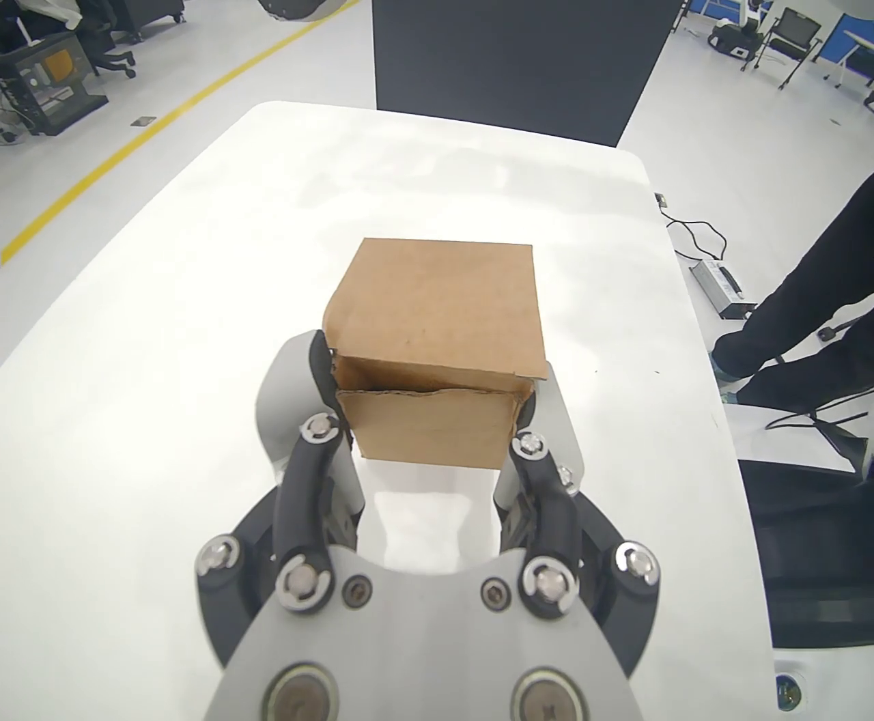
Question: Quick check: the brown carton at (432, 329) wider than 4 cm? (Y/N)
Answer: Y

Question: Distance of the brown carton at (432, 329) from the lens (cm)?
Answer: About 11 cm from the camera.

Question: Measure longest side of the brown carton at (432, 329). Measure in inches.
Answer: Probably 4 in.

